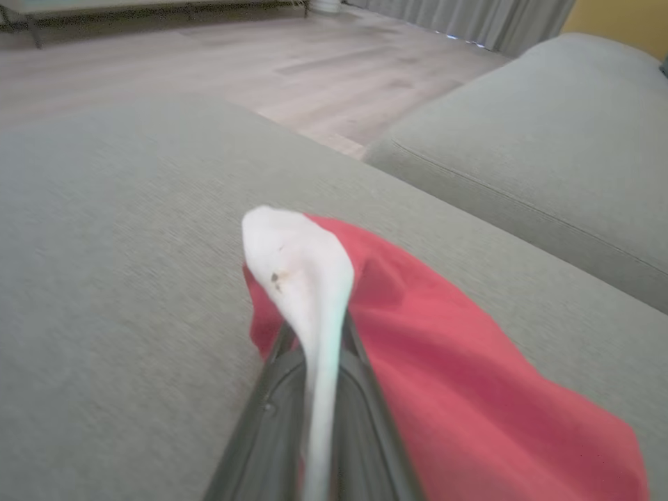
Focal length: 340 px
Measured from the camera, the spot at pixel (594,236) is 1.4 feet away.
The depth at the spot at pixel (143,60) is 5.0 feet.
Measured from the camera, the spot at pixel (113,41) is 5.4 feet away.
In terms of distance to the camera, between the spot at pixel (603,56) and the spot at pixel (106,299) the larger belongs to the spot at pixel (603,56).
The range from the camera to the spot at pixel (383,53) is 7.6 feet.
